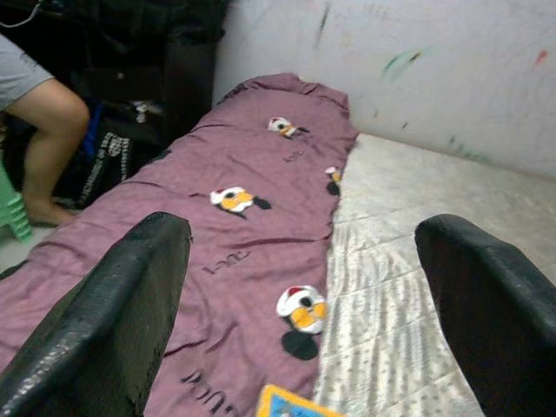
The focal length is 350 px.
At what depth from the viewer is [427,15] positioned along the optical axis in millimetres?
1162

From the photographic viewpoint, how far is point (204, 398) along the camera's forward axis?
375mm

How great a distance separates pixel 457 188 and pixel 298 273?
2.347ft

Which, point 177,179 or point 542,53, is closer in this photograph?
point 177,179

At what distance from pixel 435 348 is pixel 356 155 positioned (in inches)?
28.48

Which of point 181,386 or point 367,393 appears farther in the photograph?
point 367,393

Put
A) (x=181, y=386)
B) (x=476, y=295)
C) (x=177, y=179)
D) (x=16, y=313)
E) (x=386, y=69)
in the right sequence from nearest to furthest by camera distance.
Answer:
(x=476, y=295) < (x=181, y=386) < (x=16, y=313) < (x=177, y=179) < (x=386, y=69)

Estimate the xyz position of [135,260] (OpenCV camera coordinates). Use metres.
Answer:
(-0.028, 0.011, 0.070)

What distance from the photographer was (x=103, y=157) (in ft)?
3.844

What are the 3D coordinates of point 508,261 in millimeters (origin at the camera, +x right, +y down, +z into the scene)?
(45, 11, 69)

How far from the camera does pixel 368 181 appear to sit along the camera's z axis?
1014 millimetres

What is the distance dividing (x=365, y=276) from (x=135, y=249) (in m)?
0.636

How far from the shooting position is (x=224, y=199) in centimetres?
77.0

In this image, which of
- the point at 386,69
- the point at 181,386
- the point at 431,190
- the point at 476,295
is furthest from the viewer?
the point at 386,69

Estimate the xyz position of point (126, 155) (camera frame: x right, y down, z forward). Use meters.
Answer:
(-0.504, -0.162, 1.167)

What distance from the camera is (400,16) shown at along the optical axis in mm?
1181

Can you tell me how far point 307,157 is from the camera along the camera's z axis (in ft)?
3.300

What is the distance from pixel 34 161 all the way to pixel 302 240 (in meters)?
0.815

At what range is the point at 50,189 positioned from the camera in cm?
107.7

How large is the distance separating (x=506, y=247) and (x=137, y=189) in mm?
771

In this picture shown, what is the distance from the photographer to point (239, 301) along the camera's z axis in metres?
0.534

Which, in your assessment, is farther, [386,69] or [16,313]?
[386,69]

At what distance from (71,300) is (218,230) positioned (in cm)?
61.7
